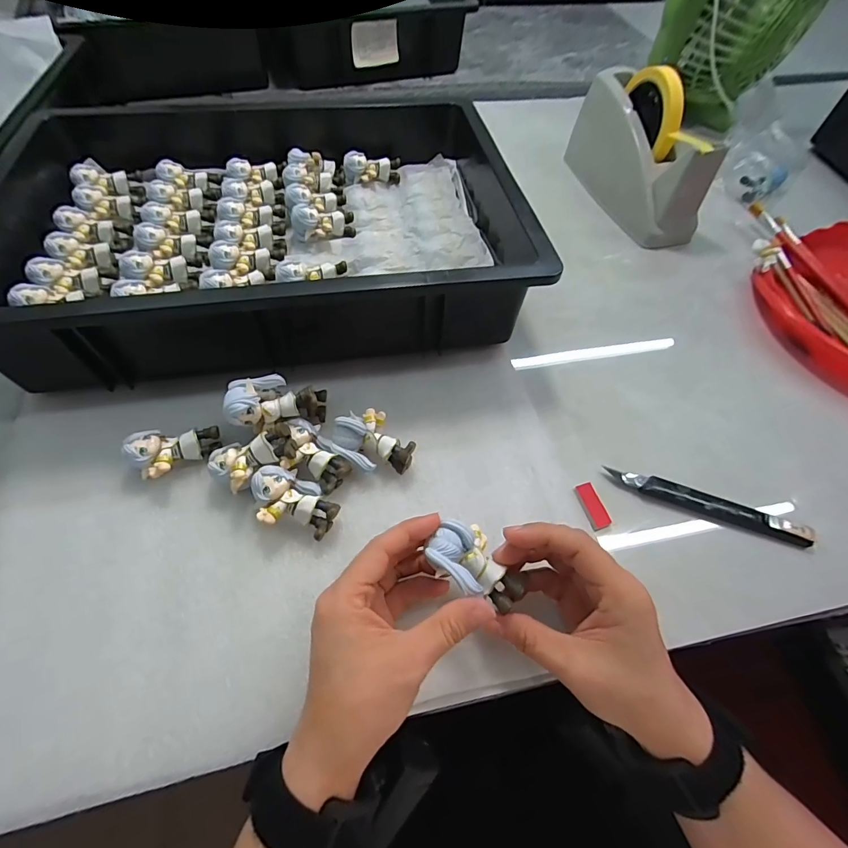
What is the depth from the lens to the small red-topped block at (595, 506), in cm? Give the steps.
Opposite edges: (581, 483), (605, 528)
Physical span parallel to the image plane ≈ 3.8 cm
Span in pixels = sqrt((605 - 581)^2 + (528 - 483)^2) = 51 px
Focal length ≈ 420 px
Distance from the camera = focal length * physical span / span in pixels = 420 * 3.8 / 51 = 31.3 cm
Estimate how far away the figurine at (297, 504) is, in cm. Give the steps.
Opposite edges: (250, 484), (333, 524)
Physical span parallel to the image plane ≈ 6.4 cm
Span in pixels = sqrt((333 - 250)^2 + (524 - 484)^2) = 92 px
Distance from the camera = focal length * physical span / span in pixels = 420 * 6.4 / 92 = 29.2 cm
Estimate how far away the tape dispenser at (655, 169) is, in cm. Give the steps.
Opposite edges: (648, 66), (648, 249)
Physical span parallel to the image plane ≈ 21.6 cm
Span in pixels = 249 - 66 = 183 px
Distance from the camera = focal length * physical span / span in pixels = 420 * 21.6 / 183 = 49.6 cm
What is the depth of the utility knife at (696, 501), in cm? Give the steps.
Opposite edges: (605, 472), (814, 542)
Physical span parallel to the image plane ≈ 16.7 cm
Span in pixels = sqrt((814 - 605)^2 + (542 - 472)^2) = 220 px
Distance from the camera = focal length * physical span / span in pixels = 420 * 16.7 / 220 = 31.9 cm
